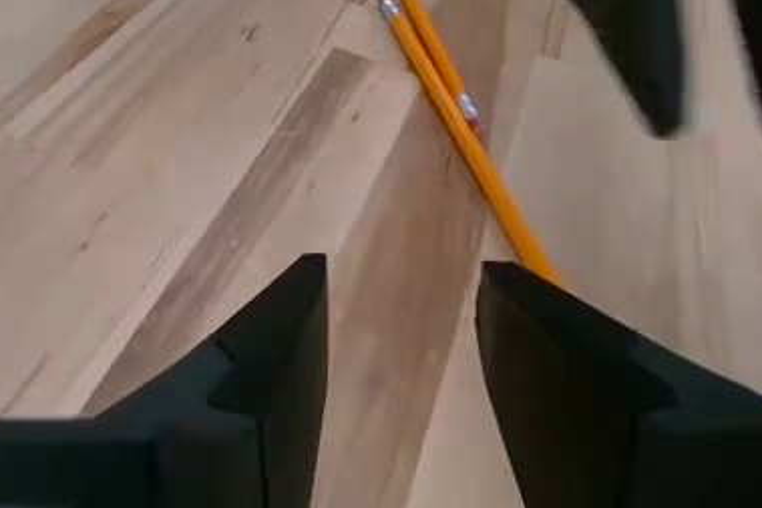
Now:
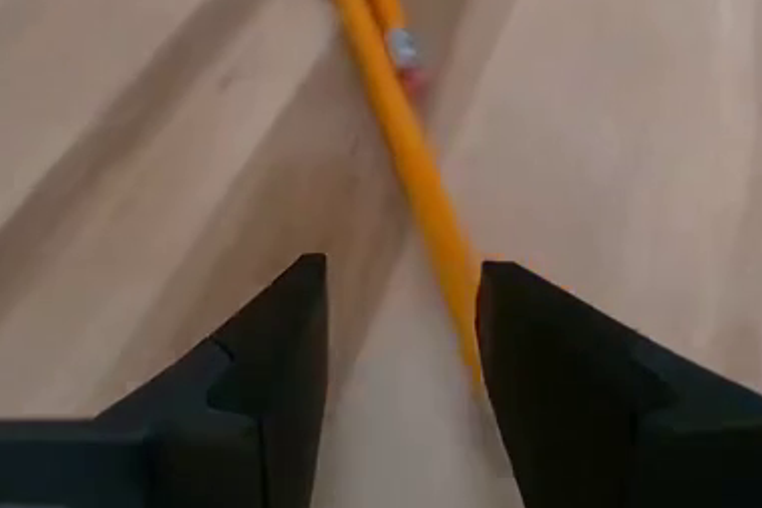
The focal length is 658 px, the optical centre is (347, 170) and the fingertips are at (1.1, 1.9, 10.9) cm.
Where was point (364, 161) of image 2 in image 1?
[454, 174]
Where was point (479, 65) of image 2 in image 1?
[512, 123]
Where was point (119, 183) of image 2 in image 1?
[303, 173]
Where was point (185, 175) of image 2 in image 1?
[346, 172]
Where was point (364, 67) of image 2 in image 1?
[444, 116]
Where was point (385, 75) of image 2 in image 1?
[460, 122]
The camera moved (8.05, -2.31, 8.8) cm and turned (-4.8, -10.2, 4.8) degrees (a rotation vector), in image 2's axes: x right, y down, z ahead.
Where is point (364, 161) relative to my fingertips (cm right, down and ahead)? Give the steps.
Match in image 1: (454, 174)
Lens distortion: small
With the camera's turn undone = (454, 174) rotated by (4.8, 10.2, -4.8) degrees = (577, 103)
Parallax in x = 577 - 364 = 213 px
Pixels from centre = 577 - 347 = 230 px
Depth = (focal length · move right - pixels from centre · move ahead) / parallax = (658 · 8.05 - 230 · 8.8) / 213 = (5296.9 - 2024) / 213 = 3272.9 / 213 = 15.4 cm
Right of the camera = (x - centre x) · depth / focal length = (364 - 347) · 15.4 / 658 = 0.4 cm
Down from the camera = (y - centre y) · depth / focal length = (161 - 170) · 15.4 / 658 = -0.2 cm
From the fingertips = (right, down, depth) - fingertips = (0.4, -0.2, 15.4) - (1.1, 1.9, 10.9) = (-0.7, -2.1, 4.5) cm
If I closed now, would that point be between the fingertips? no
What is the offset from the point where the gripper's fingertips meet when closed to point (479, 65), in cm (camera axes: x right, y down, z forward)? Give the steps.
Match in image 1: (512, 123)
Lens distortion: small
With the camera's turn undone = (512, 123) rotated by (4.8, 10.2, -4.8) degrees = (639, 42)
Parallax in x = 639 - 479 = 160 px
Pixels from centre = 639 - 347 = 292 px
Depth = (focal length · move right - pixels from centre · move ahead) / parallax = (658 · 8.05 - 292 · 8.8) / 160 = (5296.9 - 2569.6) / 160 = 2727.3 / 160 = 17.0 cm
Right of the camera = (x - centre x) · depth / focal length = (479 - 347) · 17.0 / 658 = 3.4 cm
Down from the camera = (y - centre y) · depth / focal length = (65 - 170) · 17.0 / 658 = -2.7 cm
From the fingertips = (right, down, depth) - fingertips = (3.4, -2.7, 17.0) - (1.1, 1.9, 10.9) = (2.3, -4.6, 6.1) cm
If I closed now, would that point be between the fingertips? no
